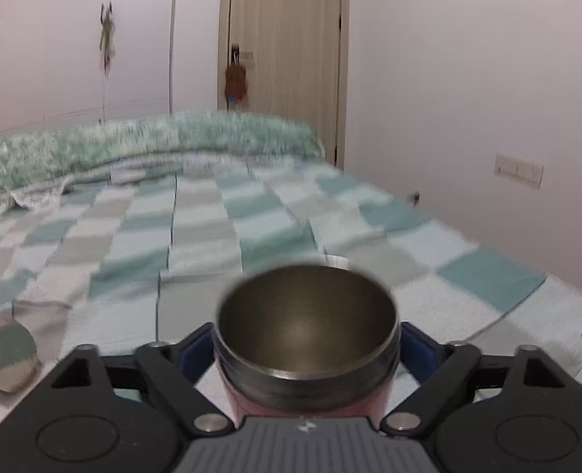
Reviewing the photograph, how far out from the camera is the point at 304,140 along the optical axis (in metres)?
1.08

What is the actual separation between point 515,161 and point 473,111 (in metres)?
0.34

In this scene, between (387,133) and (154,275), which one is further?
(387,133)

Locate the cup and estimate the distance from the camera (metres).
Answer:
[307,340], 0.146 metres

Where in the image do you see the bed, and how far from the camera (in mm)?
(231,225), 525 mm

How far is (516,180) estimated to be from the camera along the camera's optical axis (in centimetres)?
118.5

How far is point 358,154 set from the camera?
229.6cm

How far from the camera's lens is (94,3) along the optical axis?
1.38m

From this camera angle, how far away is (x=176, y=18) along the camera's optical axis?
1.64 metres

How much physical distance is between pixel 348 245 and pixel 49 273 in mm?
406

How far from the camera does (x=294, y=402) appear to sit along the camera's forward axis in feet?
0.31

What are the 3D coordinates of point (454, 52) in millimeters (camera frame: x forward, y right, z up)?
(1326, 812, 944)

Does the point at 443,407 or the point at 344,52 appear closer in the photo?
the point at 443,407

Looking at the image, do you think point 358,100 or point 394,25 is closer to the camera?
point 394,25

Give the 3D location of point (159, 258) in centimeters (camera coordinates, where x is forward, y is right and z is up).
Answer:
(40.1, -17.0, -2.8)

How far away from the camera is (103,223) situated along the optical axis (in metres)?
0.53

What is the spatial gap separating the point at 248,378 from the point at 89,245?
458mm

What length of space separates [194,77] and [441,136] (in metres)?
1.51

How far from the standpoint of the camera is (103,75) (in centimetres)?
160.9
